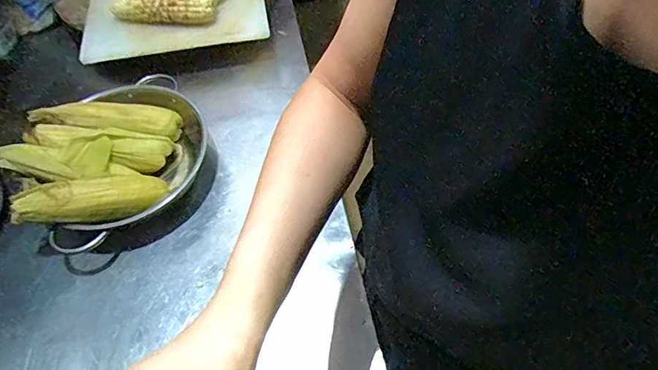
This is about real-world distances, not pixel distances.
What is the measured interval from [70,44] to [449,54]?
1.105 m

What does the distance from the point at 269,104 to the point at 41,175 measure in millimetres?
390

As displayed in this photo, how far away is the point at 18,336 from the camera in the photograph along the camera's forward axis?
653mm

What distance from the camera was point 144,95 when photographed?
829 millimetres

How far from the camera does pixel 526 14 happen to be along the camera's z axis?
27.2 cm

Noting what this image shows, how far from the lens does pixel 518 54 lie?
284 millimetres

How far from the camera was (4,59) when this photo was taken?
969 millimetres

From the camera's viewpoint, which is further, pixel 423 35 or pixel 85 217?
pixel 85 217

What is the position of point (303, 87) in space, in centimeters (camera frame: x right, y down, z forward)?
(-2.1, -8.5, 40.1)

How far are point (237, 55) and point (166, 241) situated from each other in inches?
15.59

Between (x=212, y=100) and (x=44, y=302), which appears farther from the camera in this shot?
(x=212, y=100)

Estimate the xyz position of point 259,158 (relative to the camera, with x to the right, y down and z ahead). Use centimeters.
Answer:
(-12.1, -4.7, 81.9)

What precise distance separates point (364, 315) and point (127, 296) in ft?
1.110

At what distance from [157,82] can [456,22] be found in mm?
699

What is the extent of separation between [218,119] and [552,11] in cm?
66.4

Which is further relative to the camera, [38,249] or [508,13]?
[38,249]

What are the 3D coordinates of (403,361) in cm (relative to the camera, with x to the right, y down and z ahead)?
(9.3, 21.9, 57.7)

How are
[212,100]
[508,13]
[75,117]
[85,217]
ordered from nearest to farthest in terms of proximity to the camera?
1. [508,13]
2. [85,217]
3. [75,117]
4. [212,100]

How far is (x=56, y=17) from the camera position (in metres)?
1.042

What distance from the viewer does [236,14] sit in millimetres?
914

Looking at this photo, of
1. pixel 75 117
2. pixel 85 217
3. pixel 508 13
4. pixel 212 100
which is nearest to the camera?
pixel 508 13

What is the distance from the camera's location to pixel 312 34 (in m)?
2.078

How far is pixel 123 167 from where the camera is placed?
733 mm
